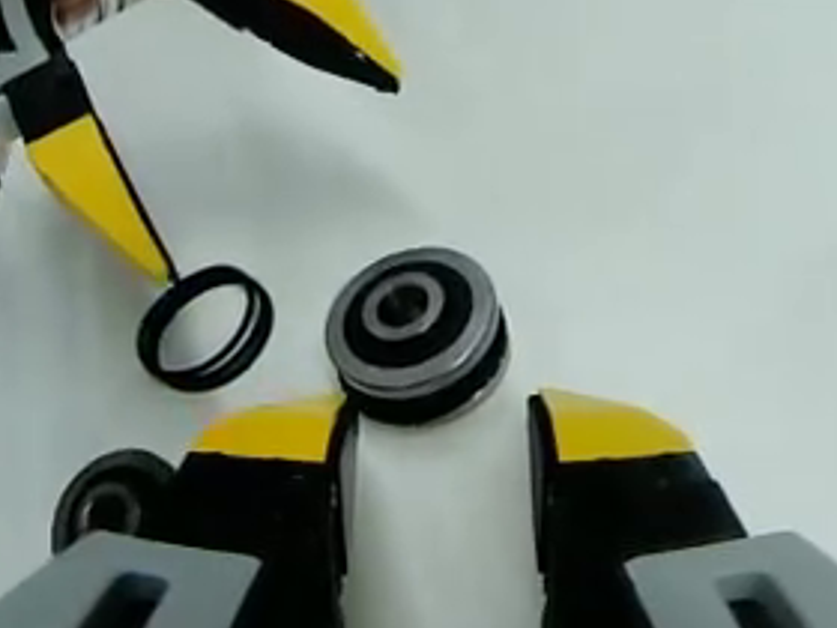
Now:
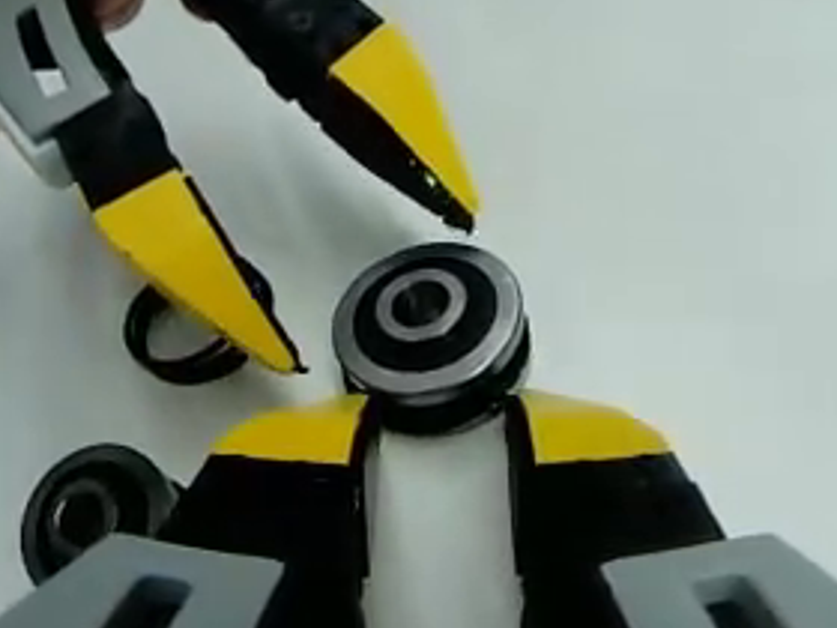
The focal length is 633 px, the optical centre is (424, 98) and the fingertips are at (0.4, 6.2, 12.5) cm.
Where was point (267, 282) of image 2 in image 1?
[267, 295]
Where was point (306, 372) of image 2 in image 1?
[300, 374]
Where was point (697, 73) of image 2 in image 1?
[664, 67]
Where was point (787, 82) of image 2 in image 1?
[752, 71]
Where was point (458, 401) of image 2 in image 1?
[437, 395]
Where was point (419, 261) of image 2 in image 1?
[402, 266]
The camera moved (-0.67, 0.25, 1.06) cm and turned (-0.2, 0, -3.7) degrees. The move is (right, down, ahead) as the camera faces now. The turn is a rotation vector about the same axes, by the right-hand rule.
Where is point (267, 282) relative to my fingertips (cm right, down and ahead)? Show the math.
Match in image 1: (267, 295)
Lens distortion: too large to triangulate
Depth by eye: about 16.8 cm
Right of the camera: about -4.4 cm
Down from the camera: about 5.1 cm
From the fingertips = (right, down, depth) - fingertips = (-4.4, 5.1, 16.8) - (0.4, 6.2, 12.5) = (-4.8, -1.1, 4.3) cm
Is that point where the fingertips would close? no
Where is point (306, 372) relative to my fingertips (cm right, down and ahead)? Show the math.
Match in image 1: (300, 374)
Lens distortion: too large to triangulate
Depth by eye: about 13.2 cm
Right of the camera: about -2.7 cm
Down from the camera: about 6.2 cm
From the fingertips = (right, down, depth) - fingertips = (-2.7, 6.2, 13.2) - (0.4, 6.2, 12.5) = (-3.1, 0.0, 0.7) cm
Is that point where the fingertips would close? maybe
